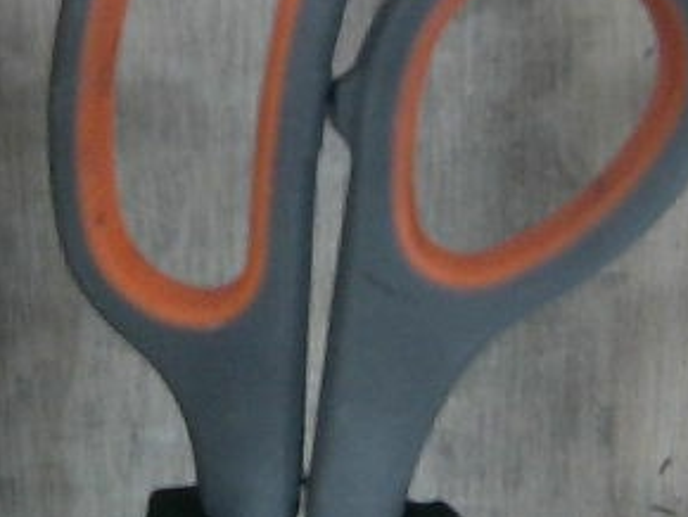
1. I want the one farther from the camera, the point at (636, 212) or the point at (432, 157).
the point at (432, 157)
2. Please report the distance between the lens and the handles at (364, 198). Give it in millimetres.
around 134 millimeters
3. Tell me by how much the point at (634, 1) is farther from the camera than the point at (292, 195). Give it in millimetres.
around 61 millimeters
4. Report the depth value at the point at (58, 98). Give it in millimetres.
around 135 millimeters
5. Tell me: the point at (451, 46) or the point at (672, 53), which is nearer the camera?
the point at (672, 53)
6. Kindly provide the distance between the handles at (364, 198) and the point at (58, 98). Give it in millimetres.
around 40 millimeters
